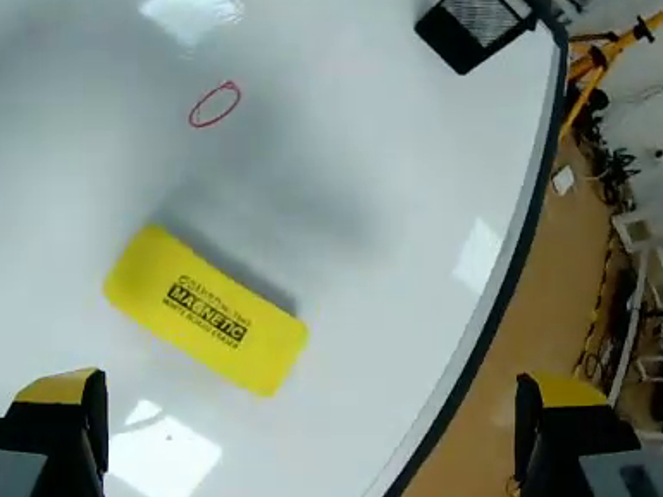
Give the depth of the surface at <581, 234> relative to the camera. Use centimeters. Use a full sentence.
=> The surface at <581, 234> sits 170.2cm from the camera.
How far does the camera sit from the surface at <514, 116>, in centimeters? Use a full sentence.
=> The distance between the lens and the surface at <514, 116> is 34.8cm.
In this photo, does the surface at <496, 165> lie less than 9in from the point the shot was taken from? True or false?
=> False
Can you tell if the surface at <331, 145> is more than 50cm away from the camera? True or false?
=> False
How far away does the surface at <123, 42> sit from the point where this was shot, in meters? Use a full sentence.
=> From where the picture was taken, the surface at <123, 42> is about 0.197m away.
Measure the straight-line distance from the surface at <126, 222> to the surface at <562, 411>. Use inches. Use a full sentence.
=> As the crow flies, the surface at <126, 222> to the surface at <562, 411> is 8.7in.
